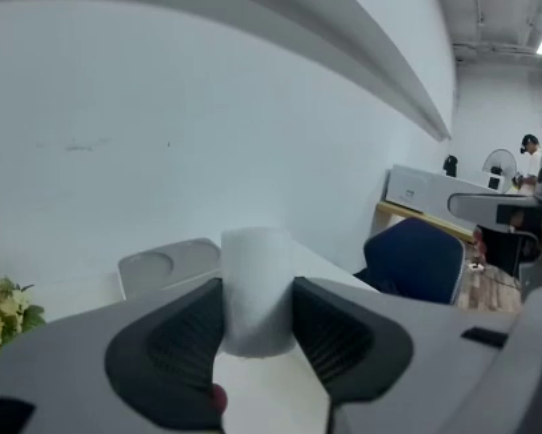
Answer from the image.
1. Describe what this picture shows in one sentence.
A gripper with black fingers holds a white cylindrical object over a white table beside a white wall, with a dark blue chair and a person in the background on the right.
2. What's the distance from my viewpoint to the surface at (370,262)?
Somewhere near 906 millimetres.
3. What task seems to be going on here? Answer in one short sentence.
A gripper is picking up or moving a white cylindrical object.
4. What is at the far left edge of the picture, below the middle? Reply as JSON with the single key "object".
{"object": "flowers with green leaves"}
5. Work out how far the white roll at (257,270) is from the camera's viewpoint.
Approximately 107 millimetres.
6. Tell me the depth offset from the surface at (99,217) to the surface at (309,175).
Roughly 367 millimetres farther from the camera.
